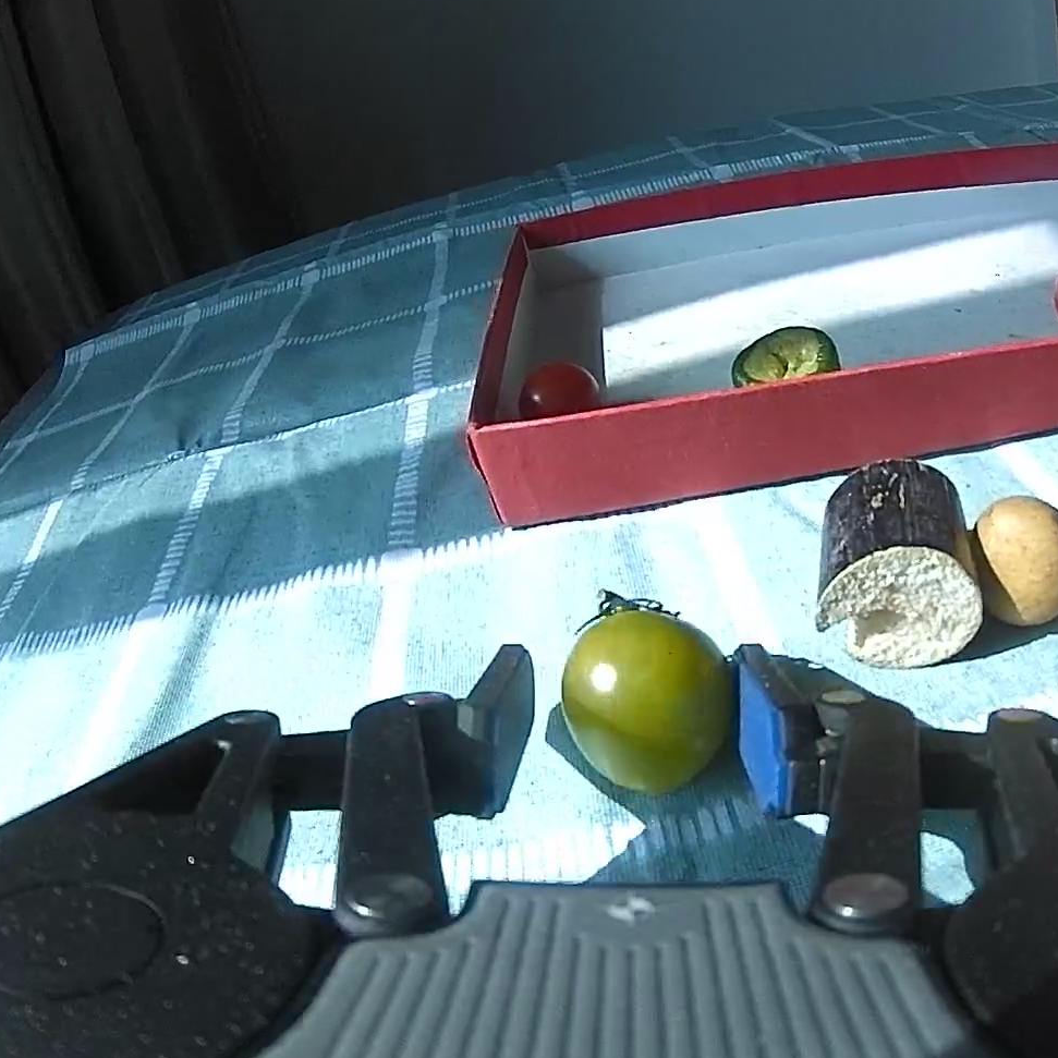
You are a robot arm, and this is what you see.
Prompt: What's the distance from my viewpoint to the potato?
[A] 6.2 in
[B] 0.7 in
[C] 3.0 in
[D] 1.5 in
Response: A

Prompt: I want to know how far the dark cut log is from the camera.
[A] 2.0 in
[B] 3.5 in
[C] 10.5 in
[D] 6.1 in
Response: D

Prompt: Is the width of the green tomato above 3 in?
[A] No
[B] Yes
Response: A

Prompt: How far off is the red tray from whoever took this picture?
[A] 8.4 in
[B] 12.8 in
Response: A

